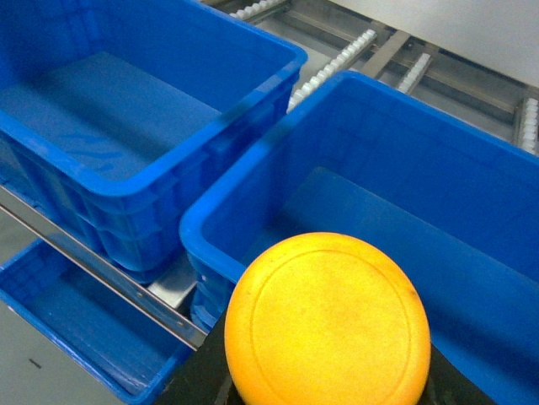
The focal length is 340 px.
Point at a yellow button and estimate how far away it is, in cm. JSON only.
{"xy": [328, 316], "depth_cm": 6.6}
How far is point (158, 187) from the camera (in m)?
0.28
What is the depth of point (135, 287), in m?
0.36
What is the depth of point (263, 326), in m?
0.07
